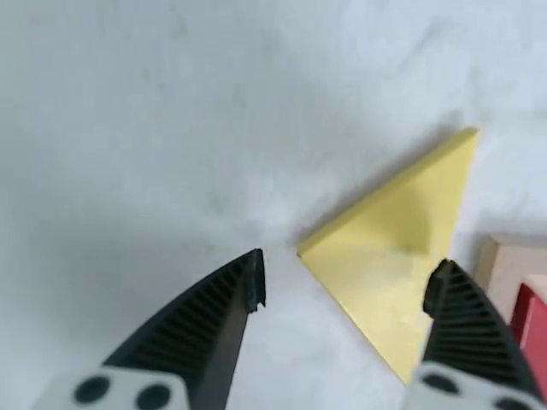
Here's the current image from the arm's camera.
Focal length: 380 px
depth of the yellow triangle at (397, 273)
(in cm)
The depth is 14.4 cm.
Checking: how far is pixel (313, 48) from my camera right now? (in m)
0.127 m, roughly.
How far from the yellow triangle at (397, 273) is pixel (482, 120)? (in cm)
About 6.1 cm, straight-line.
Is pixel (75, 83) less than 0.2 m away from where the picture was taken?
yes
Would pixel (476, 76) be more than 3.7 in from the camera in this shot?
yes
